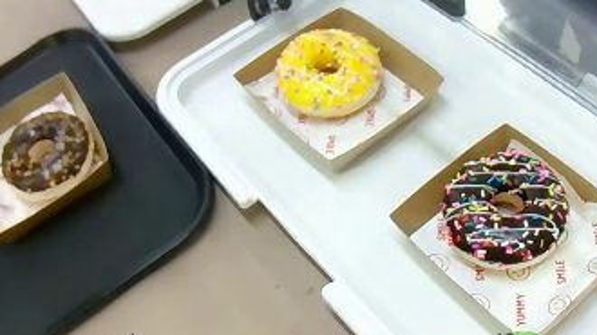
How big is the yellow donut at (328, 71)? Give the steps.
Actual size ≈ 9.1 cm
Edge pixels: (275, 73), (380, 73)
Size in the image = 380 - 275 = 105 px
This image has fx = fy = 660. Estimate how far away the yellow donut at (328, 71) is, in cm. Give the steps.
Distance = focal length · actual size / size in the image = 660 · 9.1 / 105 = 57.2 cm
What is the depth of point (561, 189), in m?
0.462
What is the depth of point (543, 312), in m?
0.432
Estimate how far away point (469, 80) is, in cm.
57.4
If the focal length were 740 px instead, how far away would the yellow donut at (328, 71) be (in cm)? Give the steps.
Distance = focal length · actual size / size in the image = 740 · 9.1 / 105 = 64.1 cm
